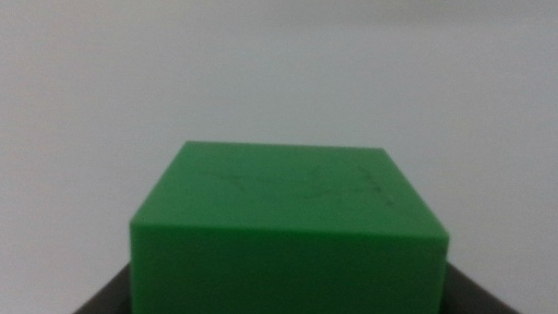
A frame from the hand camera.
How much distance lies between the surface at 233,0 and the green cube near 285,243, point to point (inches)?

Around 5.5 in.

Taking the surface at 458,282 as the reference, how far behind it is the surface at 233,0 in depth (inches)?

Around 4.2 in, I think.

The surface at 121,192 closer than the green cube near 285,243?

no

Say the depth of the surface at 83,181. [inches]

The depth is 8.5 in.

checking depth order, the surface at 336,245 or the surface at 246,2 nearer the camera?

The surface at 336,245 is in front.

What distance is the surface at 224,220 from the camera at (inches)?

Maybe 3.5 in.

